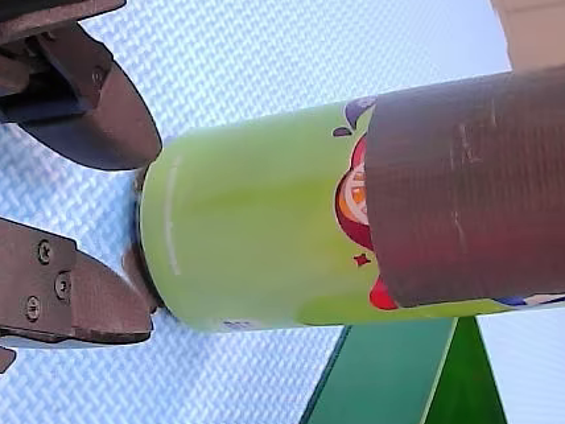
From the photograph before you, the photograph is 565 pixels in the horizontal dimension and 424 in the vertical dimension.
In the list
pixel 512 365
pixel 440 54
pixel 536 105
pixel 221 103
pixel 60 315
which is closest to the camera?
pixel 60 315

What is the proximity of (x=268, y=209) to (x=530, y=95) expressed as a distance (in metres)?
0.07

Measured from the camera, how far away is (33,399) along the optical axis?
0.19 meters

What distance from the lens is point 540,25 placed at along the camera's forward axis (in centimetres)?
226.1

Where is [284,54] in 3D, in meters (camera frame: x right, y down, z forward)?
(0.001, -0.056, 0.312)

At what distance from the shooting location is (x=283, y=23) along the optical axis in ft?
1.03

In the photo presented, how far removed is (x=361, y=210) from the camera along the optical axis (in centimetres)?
19.2

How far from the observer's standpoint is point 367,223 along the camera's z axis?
0.627 ft

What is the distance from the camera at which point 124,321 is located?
14.5cm

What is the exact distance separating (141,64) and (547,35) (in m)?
2.21

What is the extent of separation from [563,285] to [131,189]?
0.11 metres

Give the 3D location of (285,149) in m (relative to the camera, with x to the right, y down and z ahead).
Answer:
(0.001, -0.014, 0.206)

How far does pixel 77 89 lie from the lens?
155 millimetres

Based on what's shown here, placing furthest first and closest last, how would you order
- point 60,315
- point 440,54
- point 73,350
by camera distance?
1. point 440,54
2. point 73,350
3. point 60,315

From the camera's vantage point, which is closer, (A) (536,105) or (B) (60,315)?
(B) (60,315)

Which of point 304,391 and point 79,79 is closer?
point 79,79

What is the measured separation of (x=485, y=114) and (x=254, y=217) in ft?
0.19

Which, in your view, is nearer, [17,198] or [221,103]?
[17,198]

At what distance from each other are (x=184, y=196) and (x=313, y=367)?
0.348 ft

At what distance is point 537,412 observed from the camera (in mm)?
586

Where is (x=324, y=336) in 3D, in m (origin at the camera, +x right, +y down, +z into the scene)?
(0.014, 0.043, 0.308)

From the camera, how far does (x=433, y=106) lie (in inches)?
7.55
